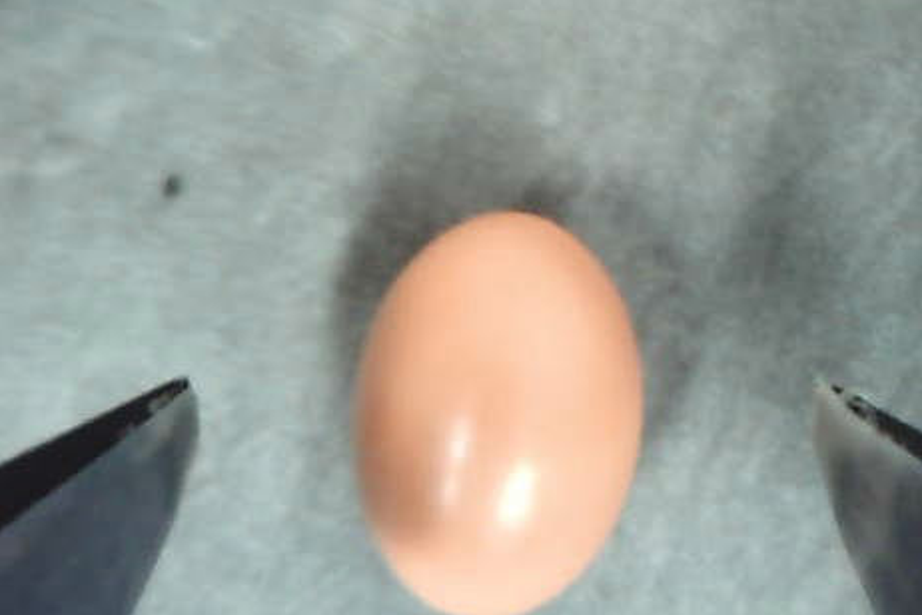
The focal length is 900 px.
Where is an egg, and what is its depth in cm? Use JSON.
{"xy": [499, 416], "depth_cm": 11.9}
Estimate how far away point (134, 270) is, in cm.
16.1
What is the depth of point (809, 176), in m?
0.155
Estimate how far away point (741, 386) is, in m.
0.154
